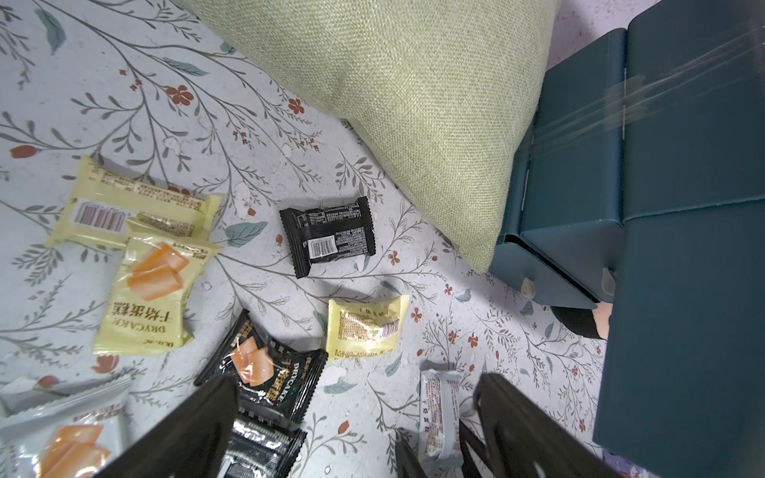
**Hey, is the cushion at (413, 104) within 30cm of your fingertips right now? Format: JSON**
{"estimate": true}

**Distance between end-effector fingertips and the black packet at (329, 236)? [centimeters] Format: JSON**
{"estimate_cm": 15}

